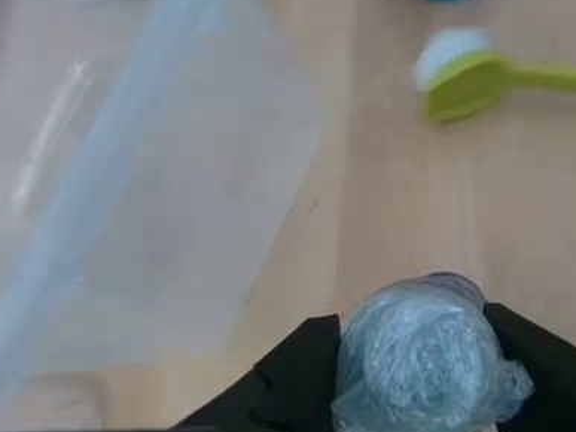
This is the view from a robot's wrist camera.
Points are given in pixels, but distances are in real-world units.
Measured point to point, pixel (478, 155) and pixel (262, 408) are 20.2 centimetres apart.
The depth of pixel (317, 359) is 7.8 centimetres.
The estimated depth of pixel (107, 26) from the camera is 33.5 centimetres.
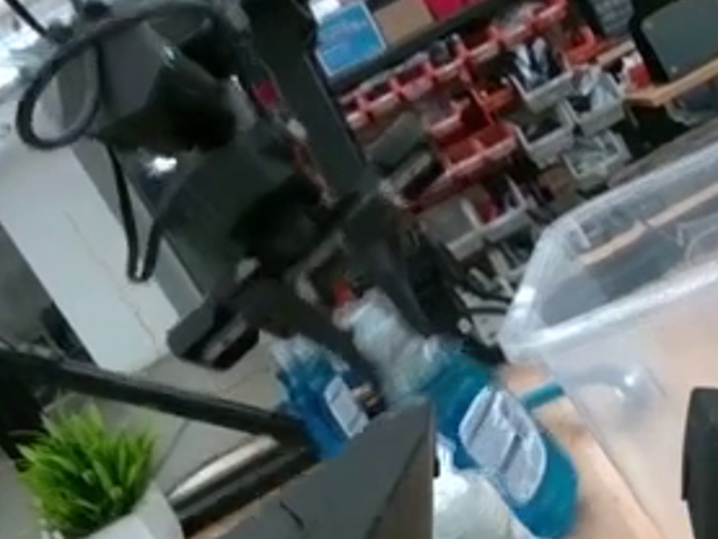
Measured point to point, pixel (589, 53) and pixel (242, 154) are 199.7 centimetres apart.
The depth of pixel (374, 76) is 233.4 centimetres.
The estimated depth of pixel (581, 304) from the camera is 40.3 centimetres.
